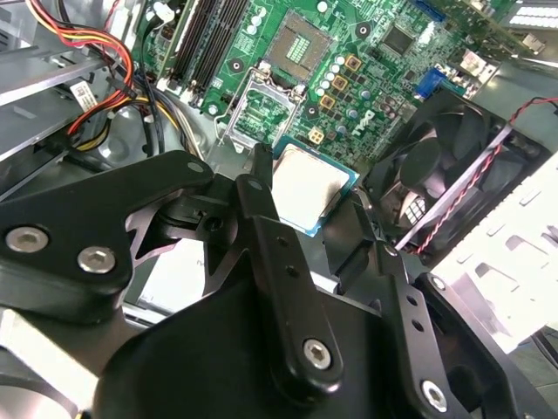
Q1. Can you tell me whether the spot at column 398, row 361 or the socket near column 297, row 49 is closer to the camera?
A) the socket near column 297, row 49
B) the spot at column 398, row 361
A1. B)

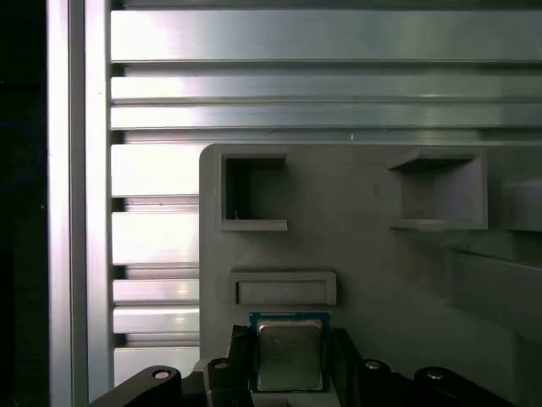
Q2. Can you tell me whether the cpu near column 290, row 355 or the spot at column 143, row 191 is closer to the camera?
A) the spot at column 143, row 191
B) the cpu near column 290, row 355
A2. B)

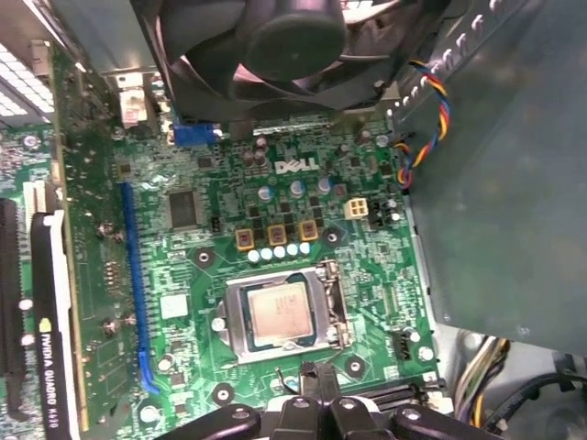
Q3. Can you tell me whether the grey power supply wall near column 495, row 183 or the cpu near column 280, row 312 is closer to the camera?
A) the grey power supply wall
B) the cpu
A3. A)

